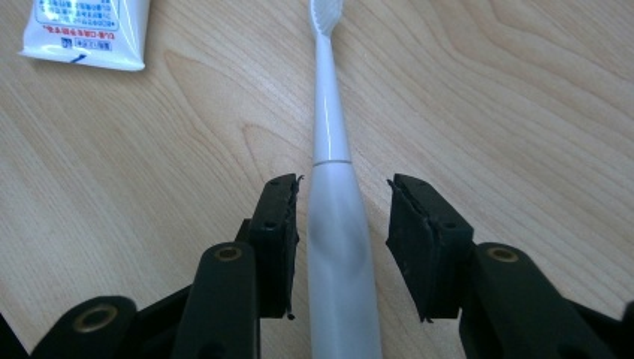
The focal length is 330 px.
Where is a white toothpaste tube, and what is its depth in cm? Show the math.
Location: (82, 32)
Edge pixels: (28, 26), (144, 36)
Apparent size = √((144 - 28)² + (36 - 26)²) = 116 px
Physical size ≈ 5.5 cm
Depth = focal length · physical size / apparent size = 330 · 5.5 / 116 = 15.6 cm
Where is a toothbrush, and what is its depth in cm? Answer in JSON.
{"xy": [344, 313], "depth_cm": 10.6}
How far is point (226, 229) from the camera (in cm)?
14.0
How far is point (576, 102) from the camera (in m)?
0.140
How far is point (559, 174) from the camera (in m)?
0.135
